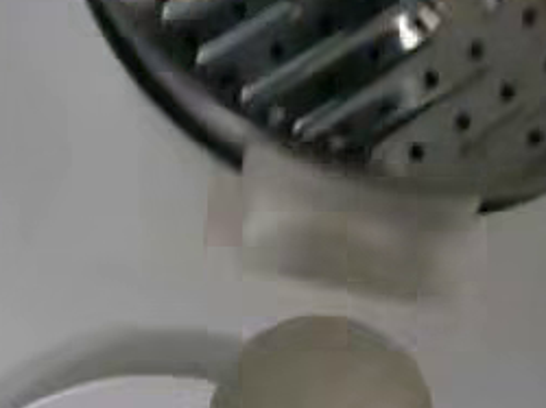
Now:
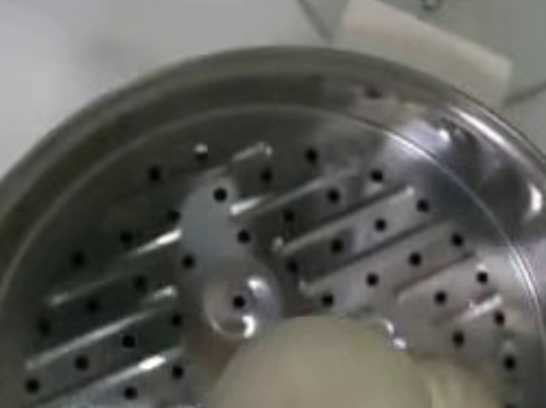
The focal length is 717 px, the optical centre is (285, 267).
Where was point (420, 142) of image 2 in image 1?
out of view
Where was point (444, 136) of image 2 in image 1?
out of view
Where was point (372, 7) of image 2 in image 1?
out of view
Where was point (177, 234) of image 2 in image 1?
out of view
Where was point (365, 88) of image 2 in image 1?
out of view
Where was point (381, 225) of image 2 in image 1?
out of view
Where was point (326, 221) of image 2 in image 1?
out of view
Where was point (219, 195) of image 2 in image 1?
out of view
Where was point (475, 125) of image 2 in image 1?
out of view
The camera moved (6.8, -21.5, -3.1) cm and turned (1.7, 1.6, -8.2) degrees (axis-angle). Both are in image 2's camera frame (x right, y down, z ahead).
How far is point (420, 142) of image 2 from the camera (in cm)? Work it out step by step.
Match in image 1: out of view, so can't triangulate
Depth ≈ 35.8 cm
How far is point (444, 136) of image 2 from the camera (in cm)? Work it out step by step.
Match in image 1: out of view, so can't triangulate
Depth ≈ 33.4 cm
